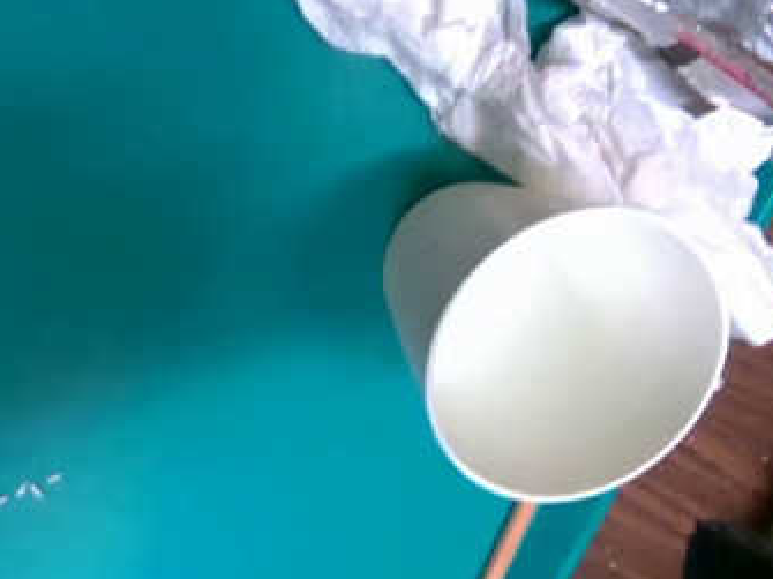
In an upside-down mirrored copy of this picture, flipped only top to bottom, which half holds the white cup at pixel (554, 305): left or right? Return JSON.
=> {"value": "right"}
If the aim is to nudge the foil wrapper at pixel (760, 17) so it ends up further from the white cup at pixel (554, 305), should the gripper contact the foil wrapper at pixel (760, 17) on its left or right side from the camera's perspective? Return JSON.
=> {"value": "left"}
